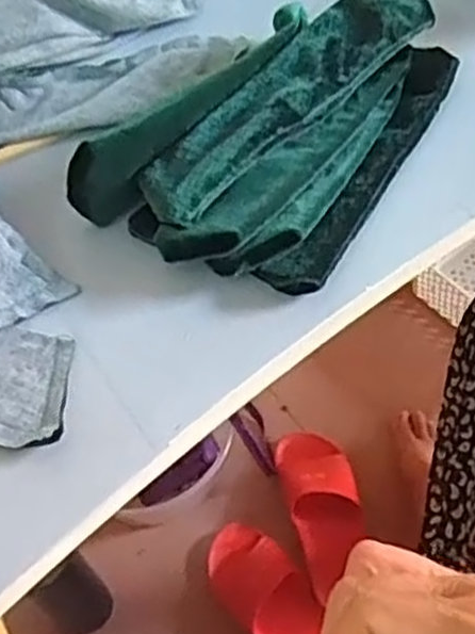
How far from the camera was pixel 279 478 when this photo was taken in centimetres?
100.0

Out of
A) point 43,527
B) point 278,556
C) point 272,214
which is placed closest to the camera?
point 43,527

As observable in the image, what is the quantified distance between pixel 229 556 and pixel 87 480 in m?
0.69

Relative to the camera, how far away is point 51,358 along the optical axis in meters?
0.33

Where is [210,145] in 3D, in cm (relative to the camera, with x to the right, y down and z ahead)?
(-1.2, -7.6, 35.7)

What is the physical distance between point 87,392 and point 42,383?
1.8cm

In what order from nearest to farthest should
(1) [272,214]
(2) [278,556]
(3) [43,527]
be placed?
(3) [43,527] → (1) [272,214] → (2) [278,556]

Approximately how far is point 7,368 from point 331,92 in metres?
0.19

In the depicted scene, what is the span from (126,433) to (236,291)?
7.7 centimetres

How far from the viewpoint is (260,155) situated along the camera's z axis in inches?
13.93

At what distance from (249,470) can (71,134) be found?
66.8 cm

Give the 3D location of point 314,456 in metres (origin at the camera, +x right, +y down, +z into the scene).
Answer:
(0.099, 0.178, 1.015)

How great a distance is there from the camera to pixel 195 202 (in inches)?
13.25

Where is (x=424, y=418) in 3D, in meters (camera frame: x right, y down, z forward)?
(0.241, 0.131, 1.017)

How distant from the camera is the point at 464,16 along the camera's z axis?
450mm

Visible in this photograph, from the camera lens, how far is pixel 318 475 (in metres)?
0.97

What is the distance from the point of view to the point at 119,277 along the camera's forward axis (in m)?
0.35

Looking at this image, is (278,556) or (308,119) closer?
(308,119)

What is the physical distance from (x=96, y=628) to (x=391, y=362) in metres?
0.51

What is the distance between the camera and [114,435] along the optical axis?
1.026ft

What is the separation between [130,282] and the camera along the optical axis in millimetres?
352

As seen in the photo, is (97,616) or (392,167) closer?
(392,167)

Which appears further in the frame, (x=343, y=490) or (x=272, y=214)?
(x=343, y=490)
